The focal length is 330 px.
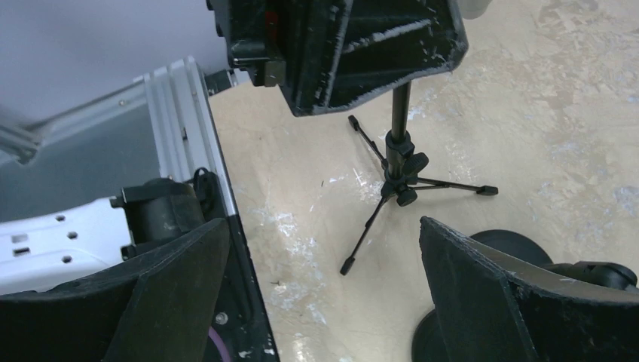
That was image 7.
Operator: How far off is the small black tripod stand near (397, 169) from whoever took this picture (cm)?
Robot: 27.6
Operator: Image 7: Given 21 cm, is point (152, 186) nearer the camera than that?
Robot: no
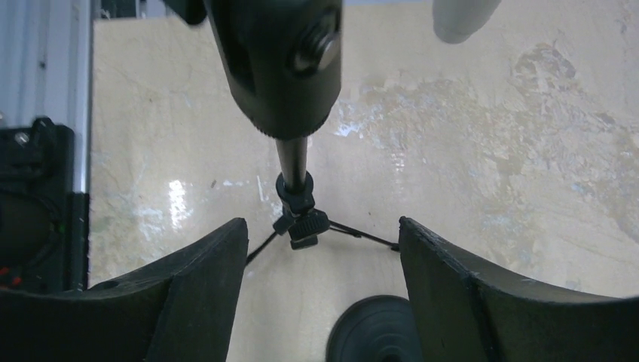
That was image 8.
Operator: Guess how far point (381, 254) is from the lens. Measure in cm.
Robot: 31.7
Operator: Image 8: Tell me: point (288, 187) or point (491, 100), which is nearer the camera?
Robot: point (288, 187)
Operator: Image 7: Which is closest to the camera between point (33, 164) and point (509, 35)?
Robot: point (509, 35)
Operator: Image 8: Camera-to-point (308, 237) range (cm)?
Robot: 17.9
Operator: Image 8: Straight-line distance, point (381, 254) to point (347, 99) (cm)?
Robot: 16.5
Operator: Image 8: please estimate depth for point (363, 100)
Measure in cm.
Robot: 35.2
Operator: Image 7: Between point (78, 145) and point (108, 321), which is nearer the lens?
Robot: point (108, 321)
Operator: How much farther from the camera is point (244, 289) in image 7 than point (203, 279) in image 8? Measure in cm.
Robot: 29.4
